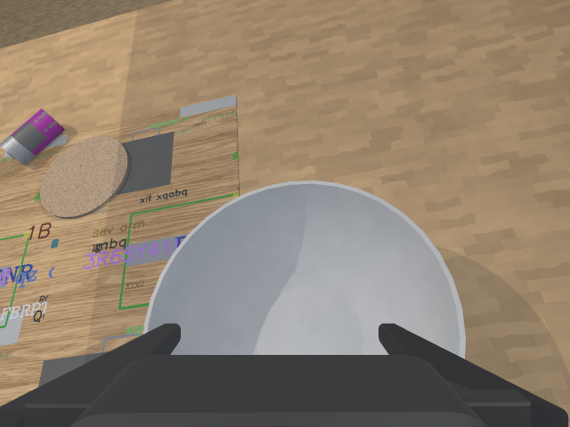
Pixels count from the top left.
point-to-point distance the spot at column 146, row 2–the battery at column 32, row 137 ... 186 centimeters
the coaster at column 85, row 177 camera range ... 43 centimeters
the spot at column 248, row 203 depth value ... 29 centimeters
the battery at column 32, row 137 distance from viewpoint ... 44 centimeters
depth of the spot at column 545, row 326 ... 27 centimeters
larger camera distance the spot at column 146, row 2 or the bowl at column 305, row 277 ... the spot at column 146, row 2
farther from viewpoint the spot at column 176, row 198 vs the spot at column 184, row 37 ... the spot at column 184, row 37
proximity winner the spot at column 308, row 210 vs the spot at column 303, row 48 ... the spot at column 308, row 210
